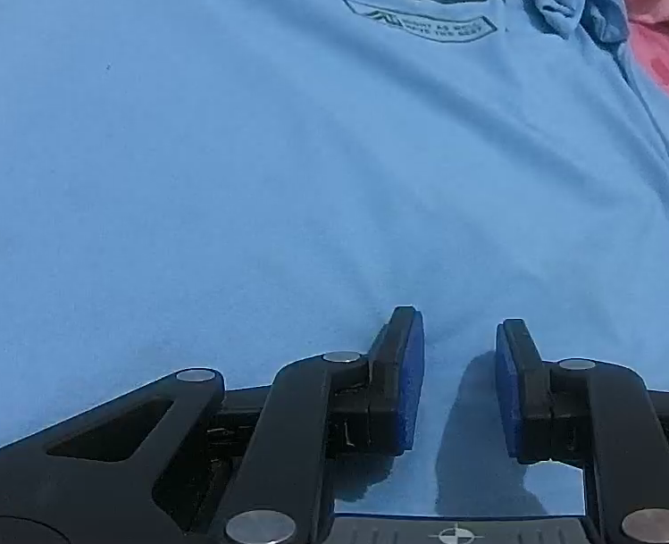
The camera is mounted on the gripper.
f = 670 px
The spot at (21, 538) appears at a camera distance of 2.6 inches.
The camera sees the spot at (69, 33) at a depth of 6.9 inches.
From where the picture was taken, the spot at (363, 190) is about 7.3 inches away.
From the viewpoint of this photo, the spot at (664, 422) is 3.6 inches away.
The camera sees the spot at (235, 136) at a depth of 7.1 inches.
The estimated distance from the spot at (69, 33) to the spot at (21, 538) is 6.0 inches.
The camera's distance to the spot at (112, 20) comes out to 7.4 inches.
